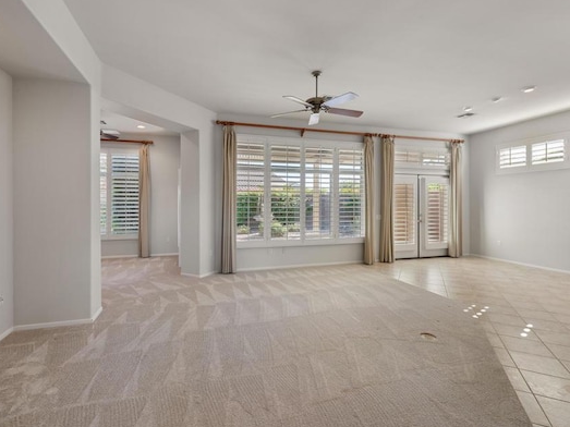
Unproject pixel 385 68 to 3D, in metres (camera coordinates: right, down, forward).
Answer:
(1.28, -1.89, 3.89)

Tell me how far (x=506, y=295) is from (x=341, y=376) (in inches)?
139

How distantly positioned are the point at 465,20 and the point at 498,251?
19.7 ft

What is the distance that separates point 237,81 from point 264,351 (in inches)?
139

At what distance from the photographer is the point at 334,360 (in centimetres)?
255

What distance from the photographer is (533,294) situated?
15.0 feet

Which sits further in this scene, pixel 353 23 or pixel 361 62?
pixel 361 62

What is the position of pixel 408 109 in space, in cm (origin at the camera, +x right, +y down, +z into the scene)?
(228, -195, 565)

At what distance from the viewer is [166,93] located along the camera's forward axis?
4.41 m

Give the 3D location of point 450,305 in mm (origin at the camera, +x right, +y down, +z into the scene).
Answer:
(2167, 1218, 4039)

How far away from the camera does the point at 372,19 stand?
2.82 meters

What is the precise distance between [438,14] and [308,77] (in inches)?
67.2

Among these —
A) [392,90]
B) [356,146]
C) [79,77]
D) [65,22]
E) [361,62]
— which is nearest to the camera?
[65,22]

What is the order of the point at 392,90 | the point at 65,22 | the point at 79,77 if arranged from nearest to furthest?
the point at 65,22
the point at 79,77
the point at 392,90

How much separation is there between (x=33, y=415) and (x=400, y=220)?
6.89 metres

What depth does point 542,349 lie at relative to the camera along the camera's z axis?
9.46 ft

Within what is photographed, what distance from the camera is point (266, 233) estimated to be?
582cm

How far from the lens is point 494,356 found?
2.70 meters

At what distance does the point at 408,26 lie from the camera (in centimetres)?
296

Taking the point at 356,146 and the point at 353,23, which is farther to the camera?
the point at 356,146

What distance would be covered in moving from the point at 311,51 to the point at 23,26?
2.67 m

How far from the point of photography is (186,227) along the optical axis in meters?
5.31

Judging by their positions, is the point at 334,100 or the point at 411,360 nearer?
the point at 411,360
